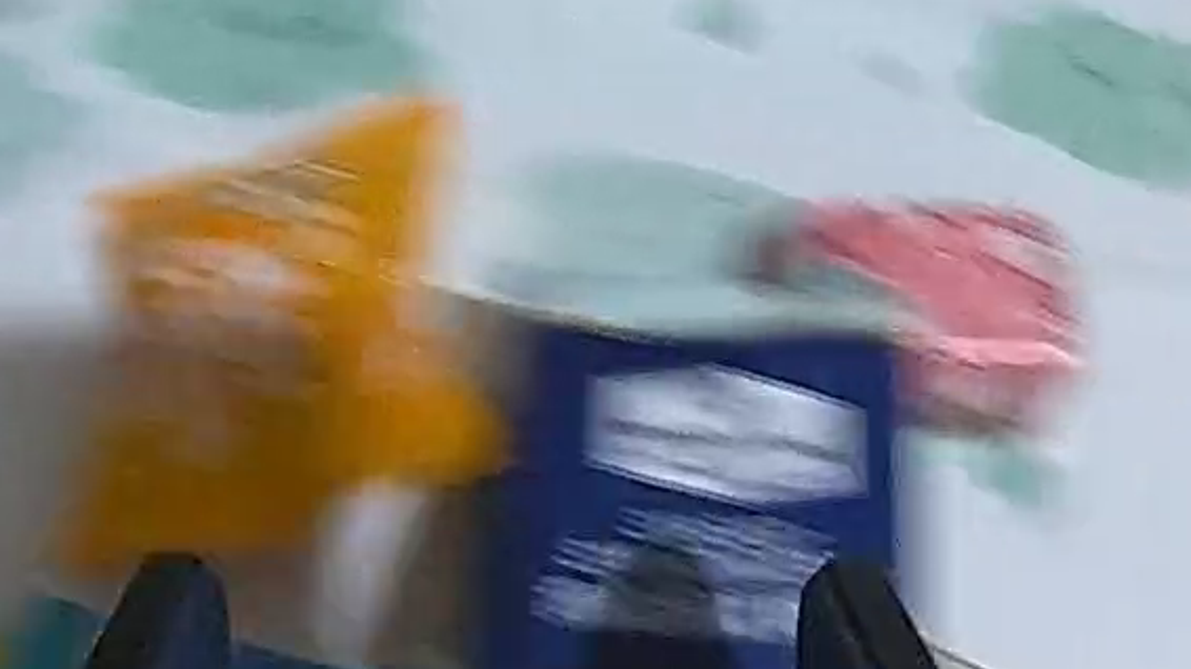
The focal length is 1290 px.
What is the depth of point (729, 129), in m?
0.241
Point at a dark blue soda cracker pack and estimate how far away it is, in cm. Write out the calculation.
Pixel: (676, 484)
Edges: (488, 535), (894, 547)
Apparent span = √((894 - 488)² + (547 - 535)²) = 406 px
Physical span ≈ 5.1 cm
Distance = focal length · physical span / apparent span = 1290 · 5.1 / 406 = 16.2 cm
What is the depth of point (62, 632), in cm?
18.9
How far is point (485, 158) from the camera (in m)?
0.238
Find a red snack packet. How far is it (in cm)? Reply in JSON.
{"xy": [979, 285], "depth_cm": 19.6}
